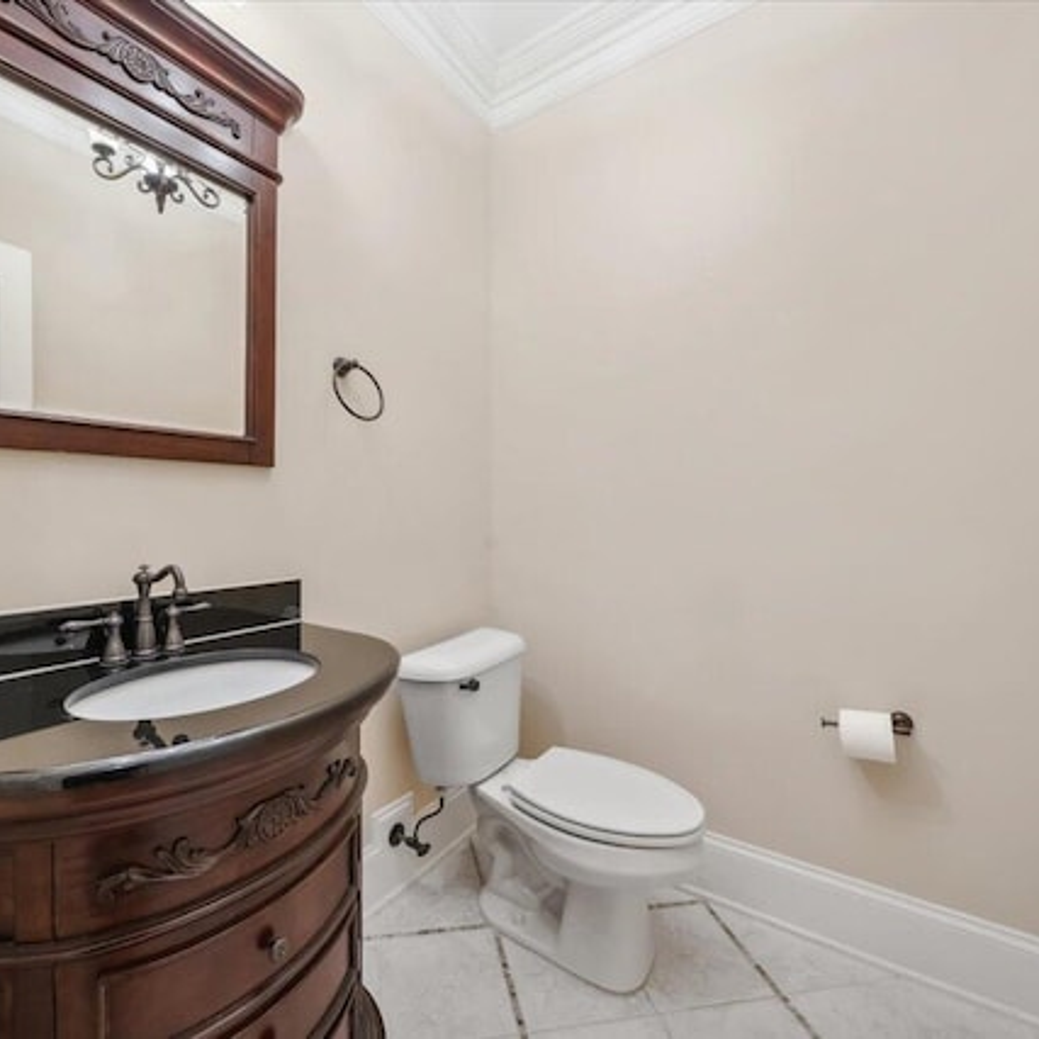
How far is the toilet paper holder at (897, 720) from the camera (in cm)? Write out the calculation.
Edges: (820, 717), (914, 728)
Actual span ≈ 22.6 cm
Span in the image = √((914 − 820)² + (728 − 717)²) = 95 px
Focal length ≈ 560 px
Depth = focal length × actual span ÷ span in the image = 560 × 22.6 ÷ 95 = 133.2 cm
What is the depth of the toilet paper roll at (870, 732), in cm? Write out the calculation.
Edges: (838, 736), (897, 736)
Actual span ≈ 14.0 cm
Span in the image = 897 − 838 = 59 px
Depth = focal length × actual span ÷ span in the image = 560 × 14.0 ÷ 59 = 132.9 cm
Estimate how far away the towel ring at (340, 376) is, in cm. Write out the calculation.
Edges: (331, 362), (383, 414)
Actual span ≈ 19.3 cm
Span in the image = √((383 − 331)² + (414 − 362)²) = 74 px
Depth = focal length × actual span ÷ span in the image = 560 × 19.3 ÷ 74 = 146.1 cm
